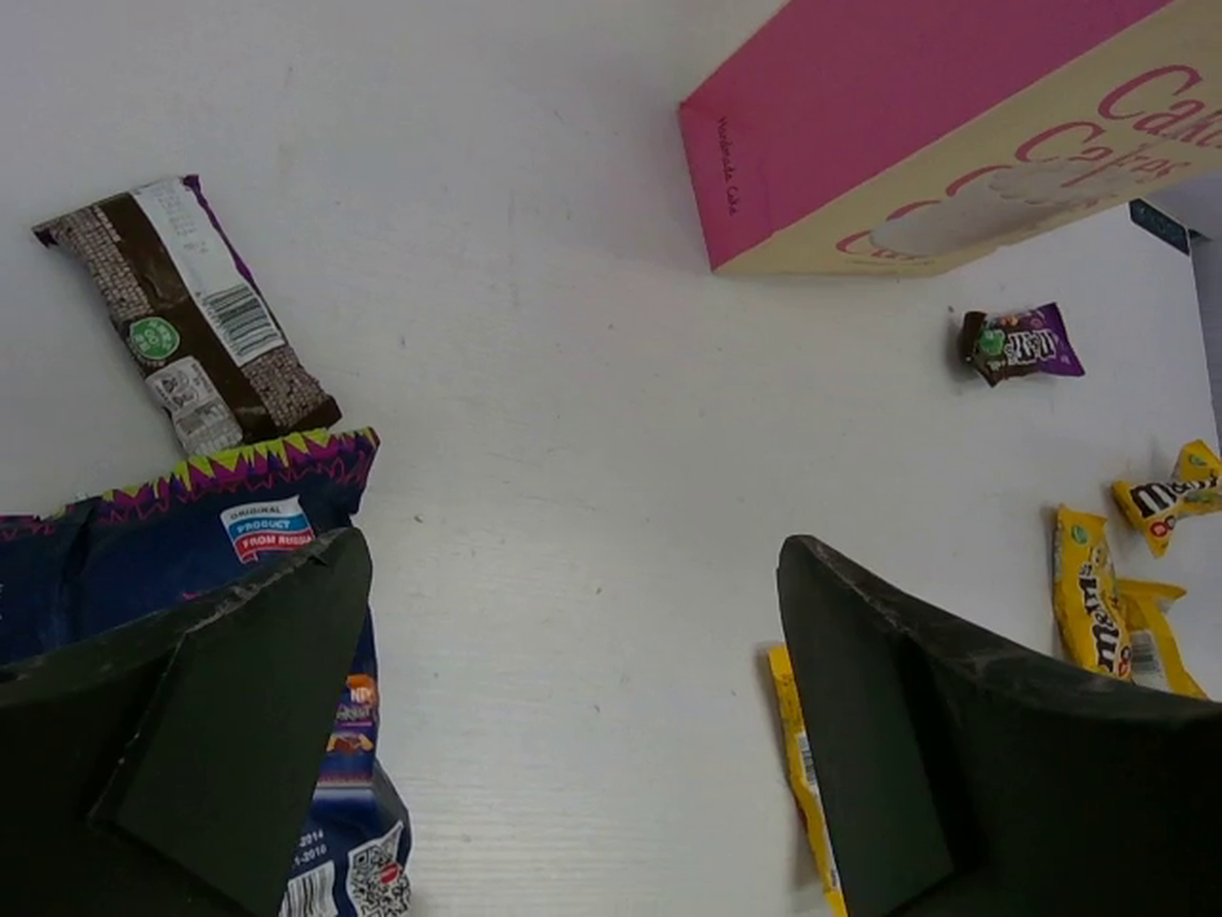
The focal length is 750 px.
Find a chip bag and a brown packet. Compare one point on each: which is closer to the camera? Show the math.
Chip bag: pixel (210, 535), depth ≈ 24.0 cm
Brown packet: pixel (191, 316), depth ≈ 28.6 cm
Depths: 24.0 < 28.6
Closer: chip bag
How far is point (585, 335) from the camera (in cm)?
39.0
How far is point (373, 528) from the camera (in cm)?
32.1
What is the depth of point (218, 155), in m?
0.32
